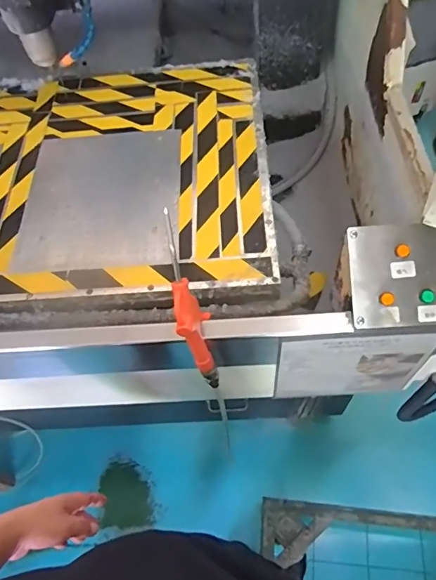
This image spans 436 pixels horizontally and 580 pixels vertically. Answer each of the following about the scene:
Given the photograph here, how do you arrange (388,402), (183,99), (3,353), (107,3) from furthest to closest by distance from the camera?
(388,402)
(107,3)
(183,99)
(3,353)

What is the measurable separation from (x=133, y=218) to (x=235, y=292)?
0.232 m

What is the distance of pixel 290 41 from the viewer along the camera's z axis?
3.452 feet

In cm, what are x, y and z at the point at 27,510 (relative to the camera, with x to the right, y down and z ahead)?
(-23.4, 27.1, 54.6)

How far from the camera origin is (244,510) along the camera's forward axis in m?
1.403

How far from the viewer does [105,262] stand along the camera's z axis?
0.737m

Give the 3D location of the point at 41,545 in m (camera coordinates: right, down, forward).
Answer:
(-0.214, 0.312, 0.542)

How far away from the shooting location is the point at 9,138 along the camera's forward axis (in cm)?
91.4

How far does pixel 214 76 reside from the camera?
3.178ft

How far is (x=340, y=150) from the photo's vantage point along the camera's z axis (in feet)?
3.630

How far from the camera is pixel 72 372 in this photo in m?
0.691

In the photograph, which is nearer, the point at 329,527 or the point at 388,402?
the point at 329,527

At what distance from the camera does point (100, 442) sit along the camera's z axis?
1.374 meters

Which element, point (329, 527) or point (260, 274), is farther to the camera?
point (329, 527)

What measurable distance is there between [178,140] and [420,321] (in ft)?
1.853

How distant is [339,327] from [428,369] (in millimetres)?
317

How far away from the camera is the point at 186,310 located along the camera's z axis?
1.702 feet

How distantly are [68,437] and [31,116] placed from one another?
36.12 inches

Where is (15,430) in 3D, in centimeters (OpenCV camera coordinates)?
(-68.1, 47.2, 150.0)

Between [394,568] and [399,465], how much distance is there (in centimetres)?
28.2

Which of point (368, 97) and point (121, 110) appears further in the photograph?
point (121, 110)

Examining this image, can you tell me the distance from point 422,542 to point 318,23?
129.4cm

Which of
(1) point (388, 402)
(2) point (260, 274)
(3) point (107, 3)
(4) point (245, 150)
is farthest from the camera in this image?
(1) point (388, 402)
